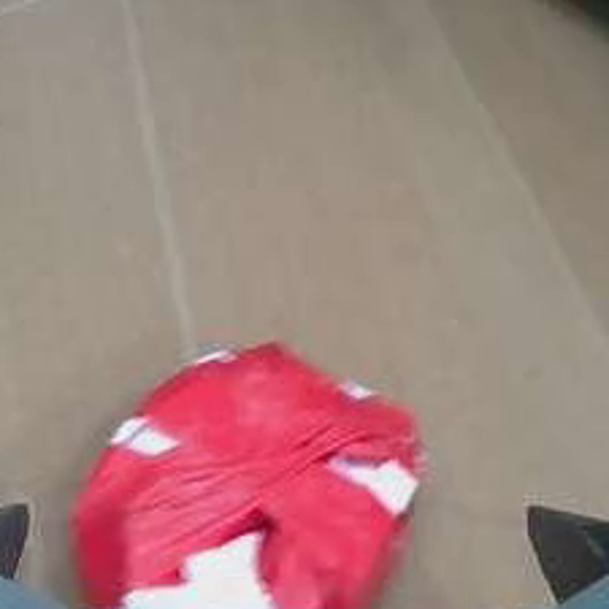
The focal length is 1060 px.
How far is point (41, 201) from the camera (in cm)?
30.6
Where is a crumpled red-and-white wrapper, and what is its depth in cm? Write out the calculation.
Location: (244, 502)
Edge pixels: (91, 476), (419, 485)
Size in the image = √((419 − 91)² + (485 − 476)²) = 328 px
Real size ≈ 7.1 cm
Distance = focal length × real size / size in the image = 1060 × 7.1 / 328 = 22.9 cm
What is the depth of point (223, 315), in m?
0.29
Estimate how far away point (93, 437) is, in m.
0.25
